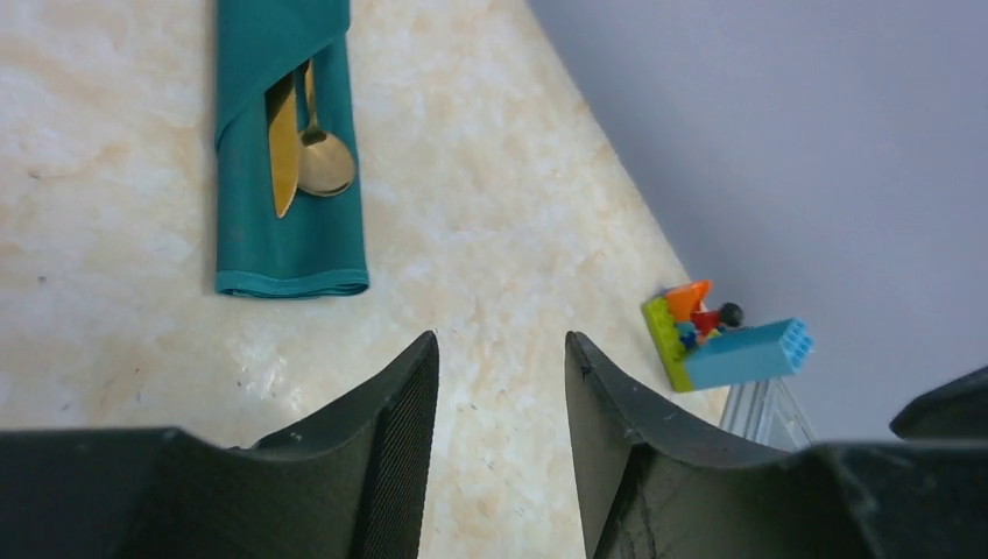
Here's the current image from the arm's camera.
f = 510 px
* **side offset the narrow teal-green cloth case at <293, 256>:** Left: 11 centimetres.
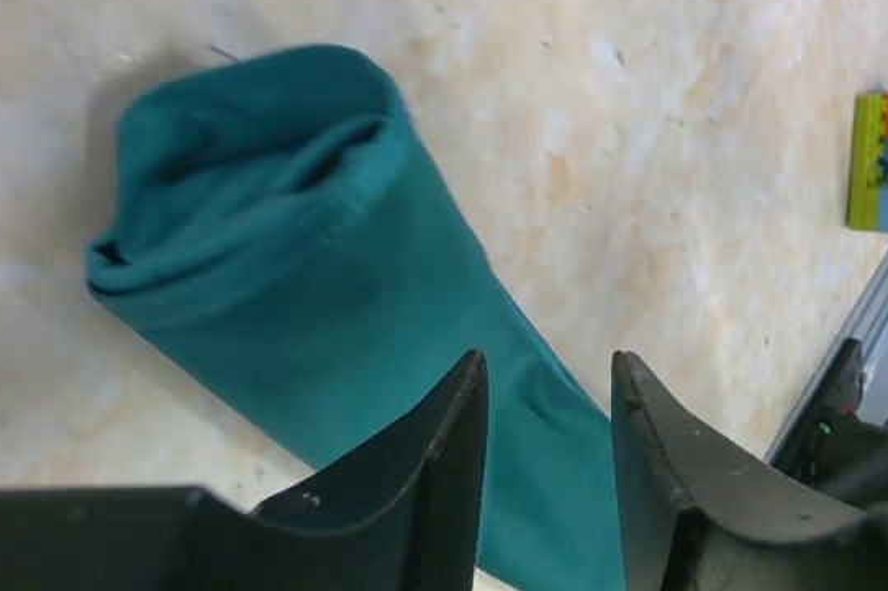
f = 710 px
* **side offset the cloth at <285, 261>:** Left: 6 centimetres.
